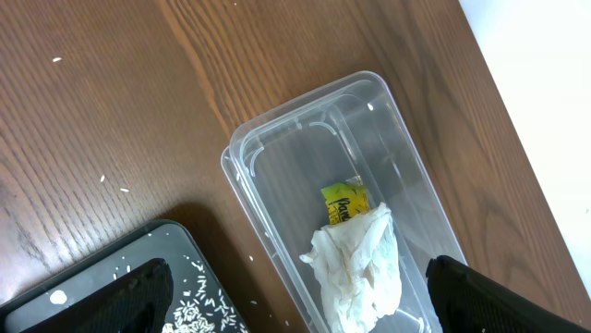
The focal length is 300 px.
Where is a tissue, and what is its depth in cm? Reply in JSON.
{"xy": [352, 258], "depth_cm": 29.7}
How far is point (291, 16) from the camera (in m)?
0.332
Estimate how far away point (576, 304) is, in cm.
43.1
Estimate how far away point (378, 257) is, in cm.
31.0
